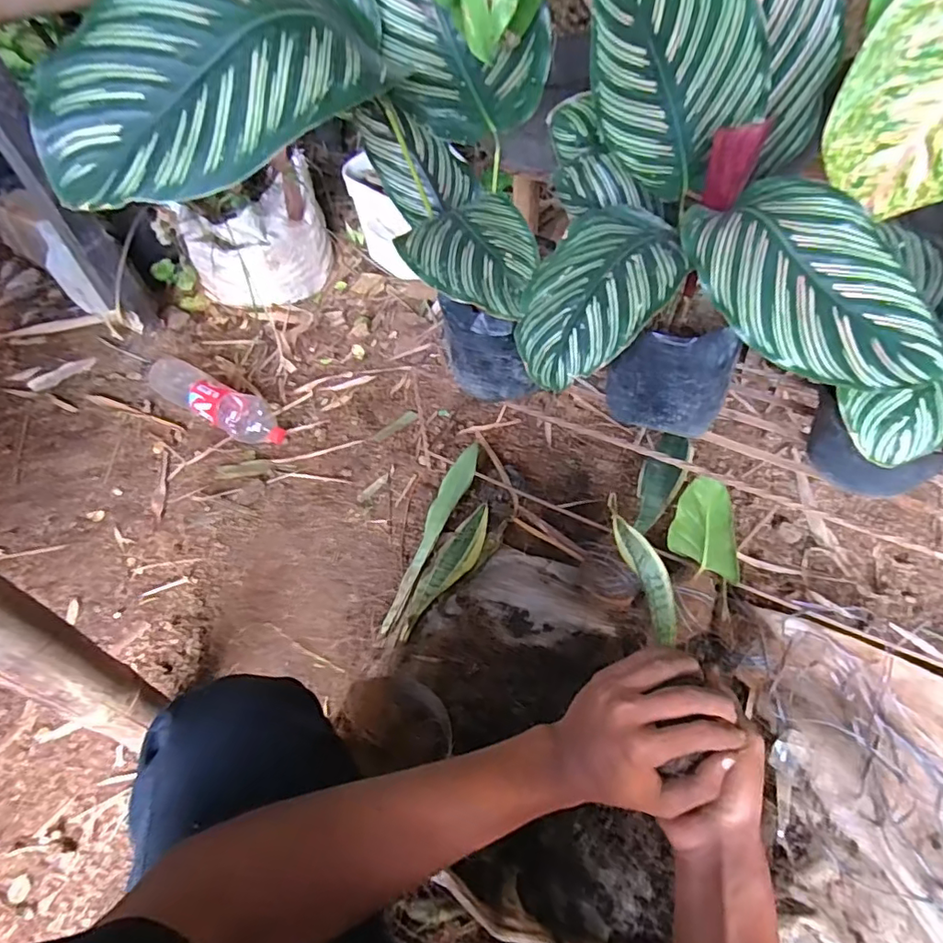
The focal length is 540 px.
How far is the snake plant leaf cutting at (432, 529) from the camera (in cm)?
90.1
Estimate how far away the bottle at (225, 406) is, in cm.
110.5
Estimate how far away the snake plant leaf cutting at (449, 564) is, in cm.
88.8
